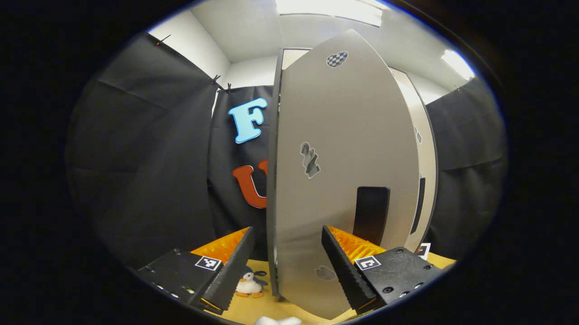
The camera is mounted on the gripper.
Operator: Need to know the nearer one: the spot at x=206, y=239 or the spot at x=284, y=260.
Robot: spot at x=284, y=260
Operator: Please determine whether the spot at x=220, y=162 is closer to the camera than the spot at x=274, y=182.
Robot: no
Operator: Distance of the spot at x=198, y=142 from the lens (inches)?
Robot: 28.8
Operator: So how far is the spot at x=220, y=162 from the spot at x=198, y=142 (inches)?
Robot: 8.4
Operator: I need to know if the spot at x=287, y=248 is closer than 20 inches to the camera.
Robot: yes
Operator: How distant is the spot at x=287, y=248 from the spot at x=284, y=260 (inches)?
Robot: 1.9
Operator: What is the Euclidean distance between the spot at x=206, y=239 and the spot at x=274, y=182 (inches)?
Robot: 32.3
